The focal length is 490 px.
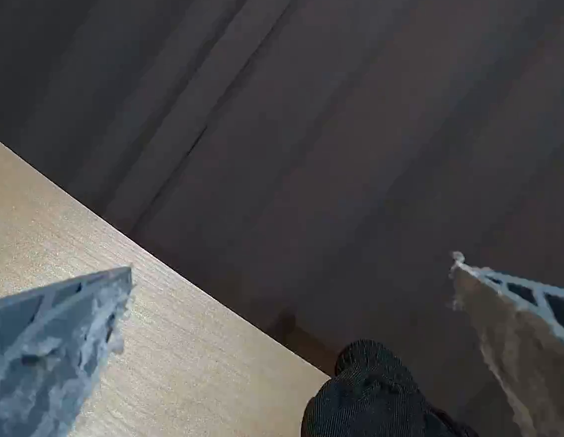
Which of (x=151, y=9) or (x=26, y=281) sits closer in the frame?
(x=26, y=281)

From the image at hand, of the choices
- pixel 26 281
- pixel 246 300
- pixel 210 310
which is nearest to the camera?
pixel 26 281

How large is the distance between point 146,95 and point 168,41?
0.124 meters

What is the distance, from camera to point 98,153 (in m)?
1.059

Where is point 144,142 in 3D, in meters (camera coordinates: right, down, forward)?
(-0.300, -0.159, 1.039)

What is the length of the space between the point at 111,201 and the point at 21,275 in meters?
0.826

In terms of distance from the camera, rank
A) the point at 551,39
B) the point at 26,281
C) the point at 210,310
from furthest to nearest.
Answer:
1. the point at 551,39
2. the point at 210,310
3. the point at 26,281

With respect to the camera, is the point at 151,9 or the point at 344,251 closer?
the point at 151,9

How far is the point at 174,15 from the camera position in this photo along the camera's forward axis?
37.19 inches

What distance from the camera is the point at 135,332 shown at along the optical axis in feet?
1.072

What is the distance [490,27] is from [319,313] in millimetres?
743

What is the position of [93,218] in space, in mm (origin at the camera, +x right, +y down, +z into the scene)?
(-153, 2, 394)

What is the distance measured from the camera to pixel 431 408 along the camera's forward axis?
1.405 ft

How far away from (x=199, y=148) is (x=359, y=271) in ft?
1.494

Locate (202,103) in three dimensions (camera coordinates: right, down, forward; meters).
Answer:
(-0.169, -0.237, 0.998)

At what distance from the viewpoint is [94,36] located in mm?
977

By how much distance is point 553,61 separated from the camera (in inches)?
36.23

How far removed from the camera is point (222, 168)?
3.483 ft

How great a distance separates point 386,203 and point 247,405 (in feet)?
2.566

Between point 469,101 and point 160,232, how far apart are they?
0.743m

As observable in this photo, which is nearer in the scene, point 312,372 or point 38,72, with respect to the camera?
point 312,372

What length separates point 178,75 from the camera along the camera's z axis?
0.983 meters

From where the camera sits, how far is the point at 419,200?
105.0cm
